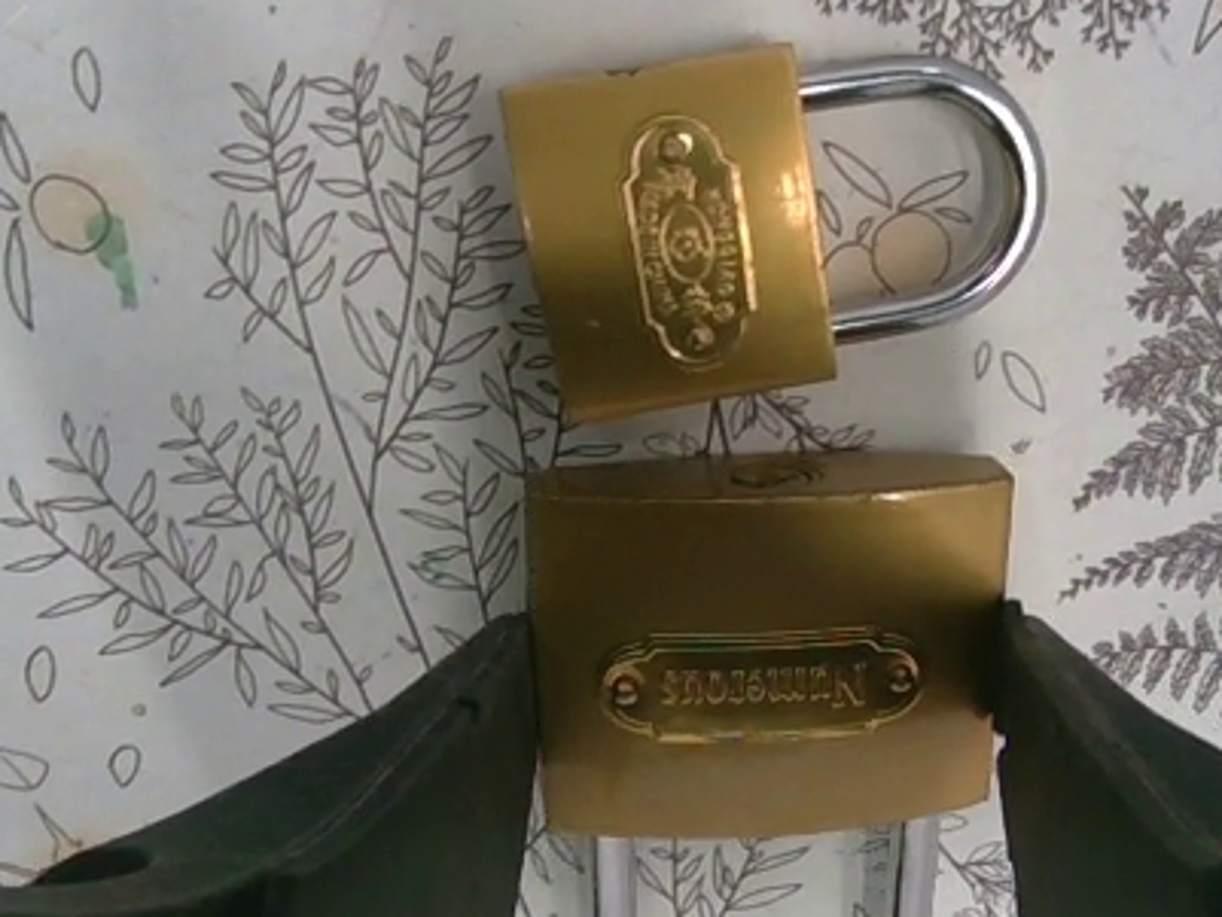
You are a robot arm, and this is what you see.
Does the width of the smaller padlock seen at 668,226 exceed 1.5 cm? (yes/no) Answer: Yes.
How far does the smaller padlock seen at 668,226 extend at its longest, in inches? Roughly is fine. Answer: 2
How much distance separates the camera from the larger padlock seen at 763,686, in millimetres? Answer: 137
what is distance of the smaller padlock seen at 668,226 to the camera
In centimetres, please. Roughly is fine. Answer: 13
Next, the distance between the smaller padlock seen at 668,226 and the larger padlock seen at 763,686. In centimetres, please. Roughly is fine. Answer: 5
